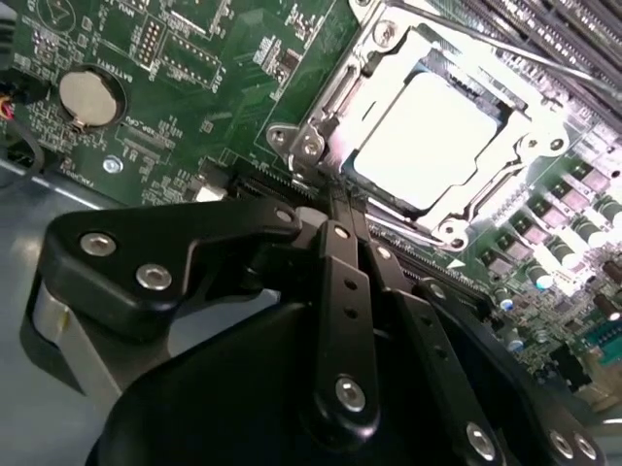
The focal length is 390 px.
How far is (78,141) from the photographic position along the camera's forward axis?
6.02 inches

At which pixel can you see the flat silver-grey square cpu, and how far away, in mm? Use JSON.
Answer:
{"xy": [428, 136], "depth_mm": 141}

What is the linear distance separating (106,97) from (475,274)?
0.175 m

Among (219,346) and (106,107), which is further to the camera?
(106,107)

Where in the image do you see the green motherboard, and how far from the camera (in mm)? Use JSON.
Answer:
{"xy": [195, 58], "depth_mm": 136}

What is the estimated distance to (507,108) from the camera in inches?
5.45

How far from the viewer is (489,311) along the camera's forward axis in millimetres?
183

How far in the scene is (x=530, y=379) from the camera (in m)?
0.092

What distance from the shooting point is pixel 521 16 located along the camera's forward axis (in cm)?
12.5

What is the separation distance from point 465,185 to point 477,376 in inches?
3.27

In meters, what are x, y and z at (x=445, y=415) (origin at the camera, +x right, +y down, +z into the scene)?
(0.024, 0.032, 0.067)

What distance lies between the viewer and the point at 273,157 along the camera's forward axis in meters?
0.156

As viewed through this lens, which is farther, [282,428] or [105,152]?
[105,152]

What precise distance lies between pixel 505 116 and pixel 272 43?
8.8 cm

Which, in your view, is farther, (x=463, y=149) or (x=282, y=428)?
(x=463, y=149)

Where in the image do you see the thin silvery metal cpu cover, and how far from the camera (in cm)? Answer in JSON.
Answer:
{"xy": [486, 199], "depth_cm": 15.8}

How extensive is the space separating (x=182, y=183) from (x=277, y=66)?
2.47 inches

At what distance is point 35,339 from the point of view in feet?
0.258

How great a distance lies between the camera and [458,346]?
0.332 ft

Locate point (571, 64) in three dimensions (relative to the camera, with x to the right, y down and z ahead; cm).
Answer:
(9.2, -5.8, 13.3)
